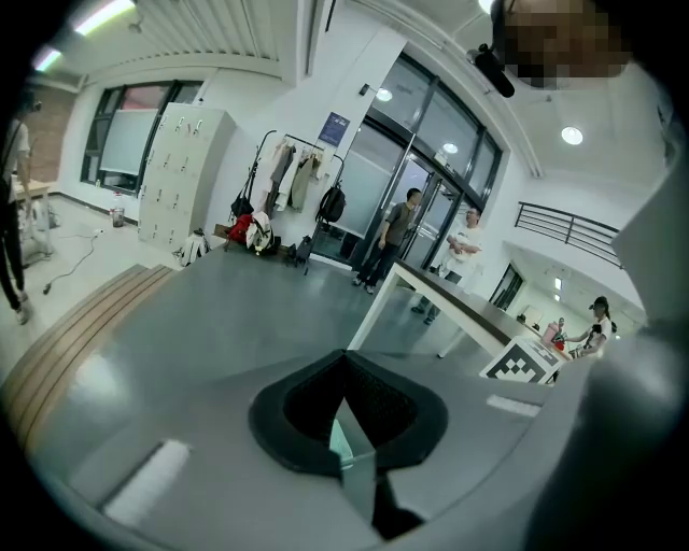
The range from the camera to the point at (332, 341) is 1.15 m.
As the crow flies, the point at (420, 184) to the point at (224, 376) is 3.78 m.
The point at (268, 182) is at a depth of 1.56 m.
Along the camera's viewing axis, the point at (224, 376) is 0.59 m out.
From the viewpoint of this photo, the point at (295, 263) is 2.12 m away.
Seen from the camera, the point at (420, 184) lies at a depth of 2.83 m.
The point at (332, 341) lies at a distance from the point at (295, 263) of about 1.29 m.
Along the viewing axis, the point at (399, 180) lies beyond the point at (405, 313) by 0.46 m.
